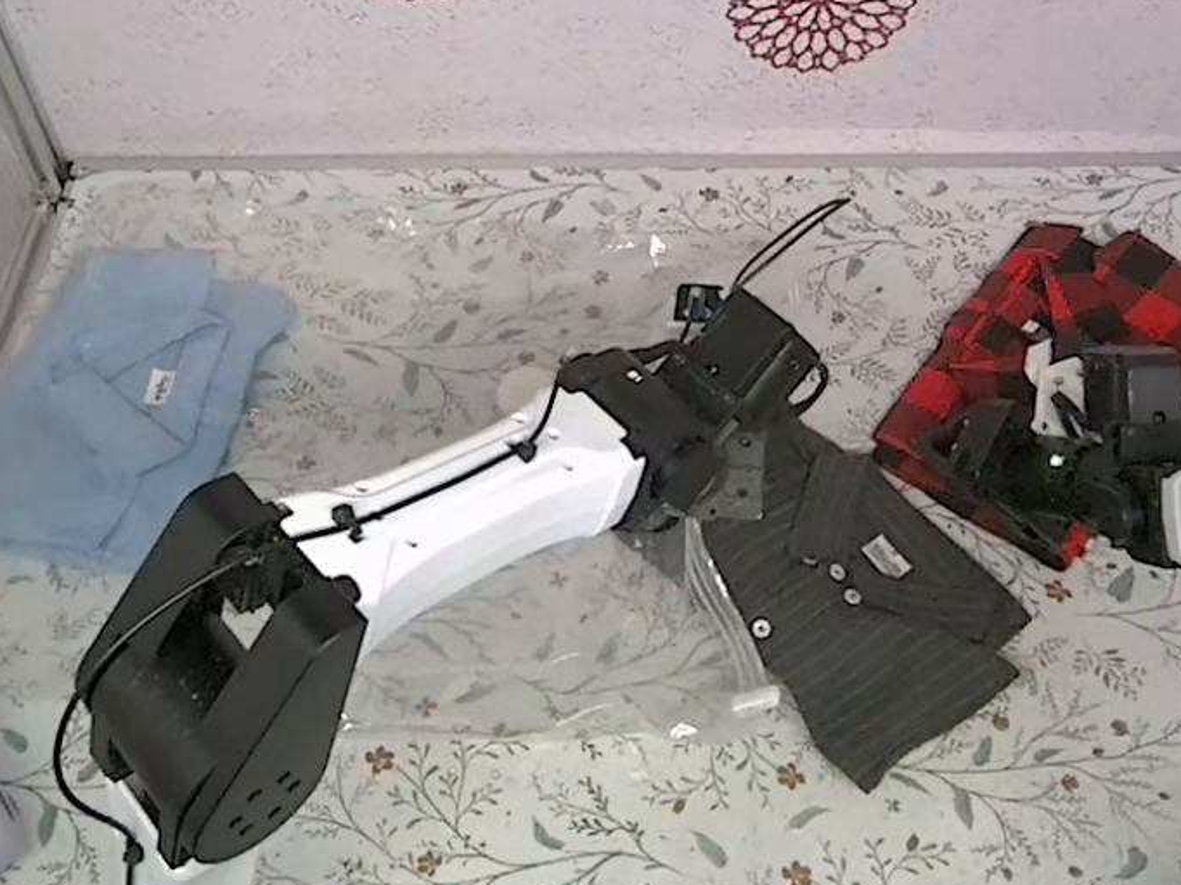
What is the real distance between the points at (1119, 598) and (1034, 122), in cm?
49.6
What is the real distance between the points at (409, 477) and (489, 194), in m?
0.688
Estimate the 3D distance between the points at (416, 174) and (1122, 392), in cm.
68.1
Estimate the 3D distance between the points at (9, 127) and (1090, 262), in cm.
98.6
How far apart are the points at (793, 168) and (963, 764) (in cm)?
56.9
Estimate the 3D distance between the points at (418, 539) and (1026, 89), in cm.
89.8
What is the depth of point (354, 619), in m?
0.482
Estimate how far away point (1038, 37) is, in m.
1.176
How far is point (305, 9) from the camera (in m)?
1.149
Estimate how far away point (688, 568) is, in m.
0.866
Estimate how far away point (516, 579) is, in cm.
97.2
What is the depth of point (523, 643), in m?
0.931
